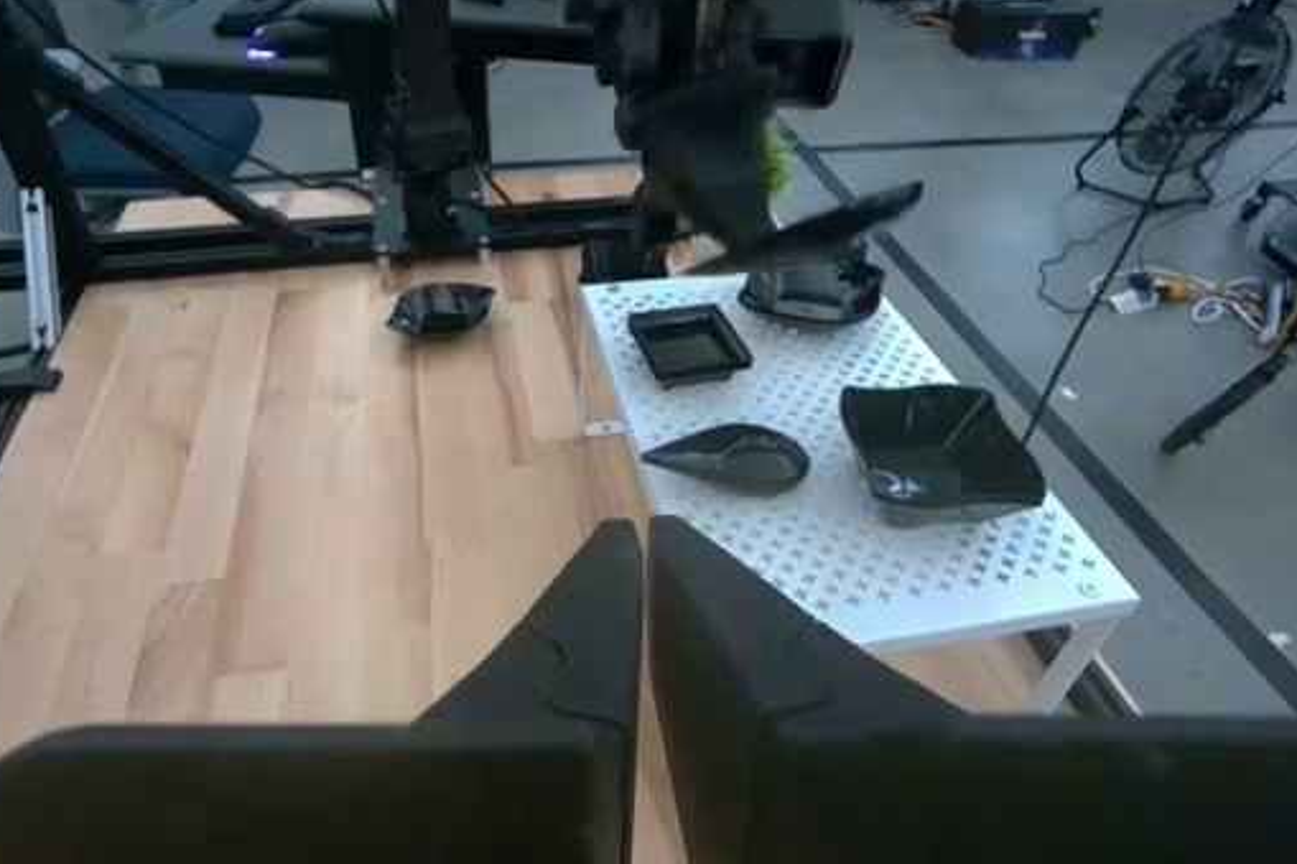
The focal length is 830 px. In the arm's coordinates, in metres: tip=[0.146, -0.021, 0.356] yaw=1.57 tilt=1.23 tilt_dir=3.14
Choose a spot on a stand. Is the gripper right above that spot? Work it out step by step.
Stand: at (809, 551)
Spot straight below the gripper: below the picture
Offset right in the picture ≈ 0.114 m
Offset up in the picture ≈ 0.201 m
Picture right, in the arm's axes = (cos(yaw), sin(yaw)) = (cos(1.57), sin(1.57)) = (0.001, 1.000)
Picture up, in the arm's axes = (-sin(yaw), cos(yaw)) = (-1.000, 0.001)
Move = offset right · picture right + offset up · picture up = 0.114 · (0.001, 1.000) + 0.201 · (-1.000, 0.001) = (-0.201, 0.114) m
Goal = tip + move = (0.146, -0.021) + (-0.201, 0.114) = (-0.055, 0.093) m
Length of the move = √((-0.201)² + 0.114²) = 0.231 m
Lined up (within 0.02 m)? 0.231 ≥ 0.02, so no
